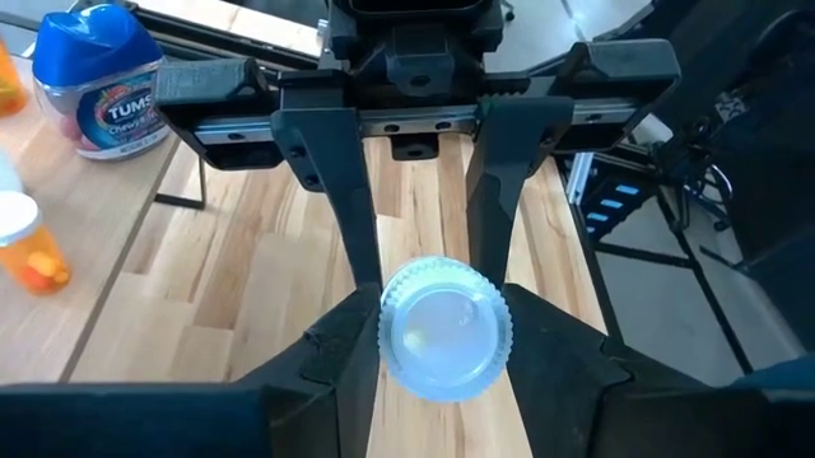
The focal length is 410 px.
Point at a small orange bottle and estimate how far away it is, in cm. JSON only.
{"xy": [32, 260], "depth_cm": 20.8}
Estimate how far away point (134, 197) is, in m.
0.279
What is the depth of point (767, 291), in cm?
215.8
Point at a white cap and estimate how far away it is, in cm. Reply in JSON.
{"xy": [446, 322], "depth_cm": 9.3}
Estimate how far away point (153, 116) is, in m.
0.286
